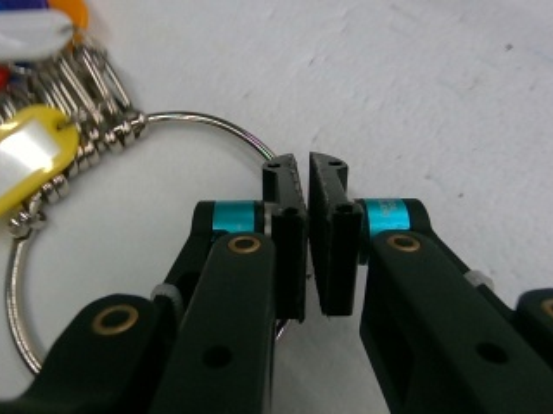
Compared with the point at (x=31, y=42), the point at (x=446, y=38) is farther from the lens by 2.5 cm.
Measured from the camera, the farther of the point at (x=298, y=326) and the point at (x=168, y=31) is the point at (x=168, y=31).
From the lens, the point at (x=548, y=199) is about 11.5 cm away.
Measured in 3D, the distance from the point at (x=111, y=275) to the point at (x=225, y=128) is 5.7 cm.
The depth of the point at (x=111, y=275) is 10.7 cm.
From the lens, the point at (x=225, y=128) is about 12.4 cm away.
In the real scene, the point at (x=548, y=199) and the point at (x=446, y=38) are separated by 6.9 cm, point to point.
